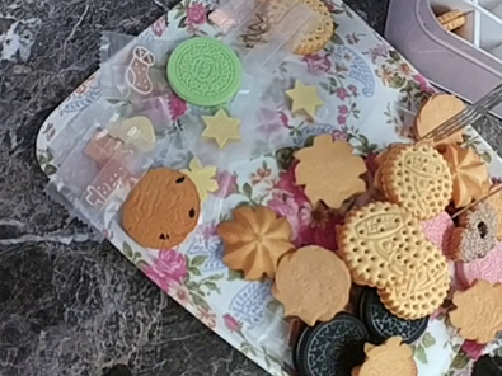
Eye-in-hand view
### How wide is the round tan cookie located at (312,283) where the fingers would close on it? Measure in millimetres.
I'd say 39 millimeters.

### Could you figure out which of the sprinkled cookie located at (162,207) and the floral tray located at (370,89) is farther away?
I'd go with the floral tray.

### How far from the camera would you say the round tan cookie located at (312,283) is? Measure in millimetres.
The camera is 222 millimeters from the round tan cookie located at (312,283).

